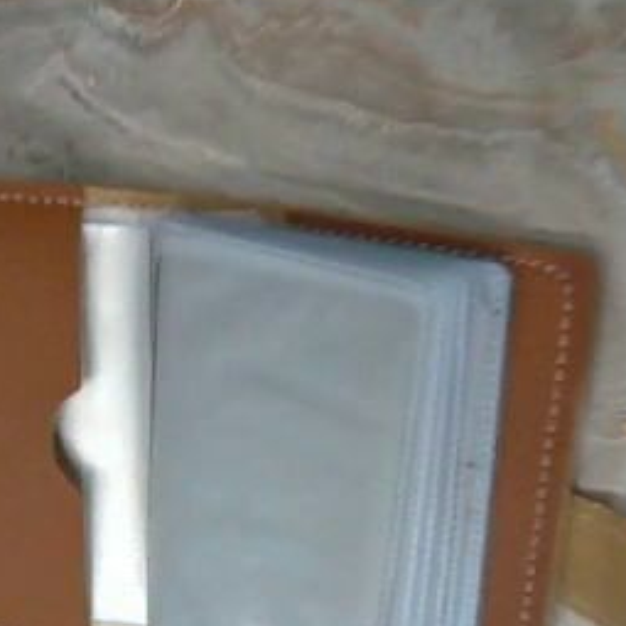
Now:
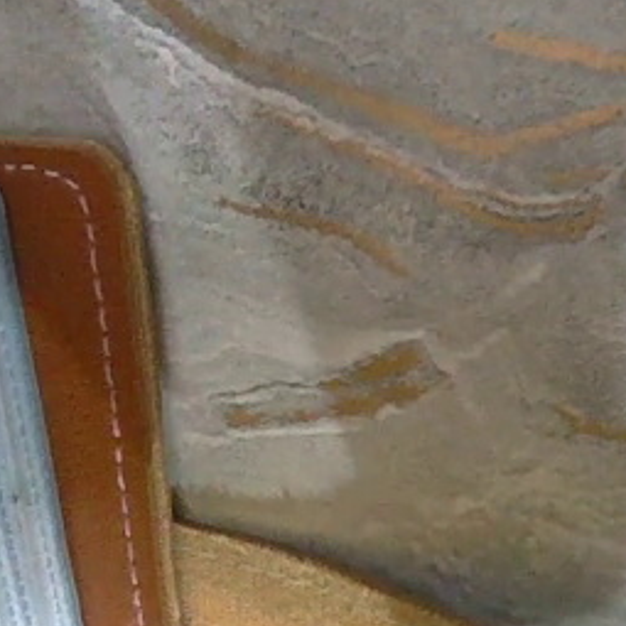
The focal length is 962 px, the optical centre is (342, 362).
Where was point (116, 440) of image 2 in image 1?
[549, 434]
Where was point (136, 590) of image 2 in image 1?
[535, 535]
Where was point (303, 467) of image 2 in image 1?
out of view
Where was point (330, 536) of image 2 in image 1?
out of view
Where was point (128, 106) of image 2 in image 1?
[603, 235]
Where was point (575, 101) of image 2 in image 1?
out of view
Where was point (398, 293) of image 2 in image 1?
out of view
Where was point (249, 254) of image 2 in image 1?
out of view
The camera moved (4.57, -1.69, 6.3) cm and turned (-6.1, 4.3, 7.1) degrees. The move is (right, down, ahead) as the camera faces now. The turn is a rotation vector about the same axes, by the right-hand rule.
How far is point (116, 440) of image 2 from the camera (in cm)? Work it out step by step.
Same point in image 1: (549, 434)
Lens distortion: small
Without the rotation = (549, 434) rotated by (6.1, -4.3, -7.1) degrees = (475, 310)
Disparity in x = 475 - 116 = 359 px
Pixels from centre = 475 - 342 = 133 px
Depth = (focal length × move right - pixels from centre × move ahead) / disparity = (962 × 4.57 - 133 × 6.3) / 359 = (4396.34 - 837.9) / 359 = 3558.44 / 359 = 9.9 cm
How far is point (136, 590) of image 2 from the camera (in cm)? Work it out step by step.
Same point in image 1: (535, 535)
Lens distortion: small
Without the rotation = (535, 535) rotated by (6.1, -4.3, -7.1) degrees = (472, 410)
Disparity in x = 472 - 136 = 336 px
Pixels from centre = 472 - 342 = 130 px
Depth = (focal length × move right - pixels from centre × move ahead) / disparity = (962 × 4.57 - 130 × 6.3) / 336 = (4396.34 - 819) / 336 = 3577.34 / 336 = 10.6 cm
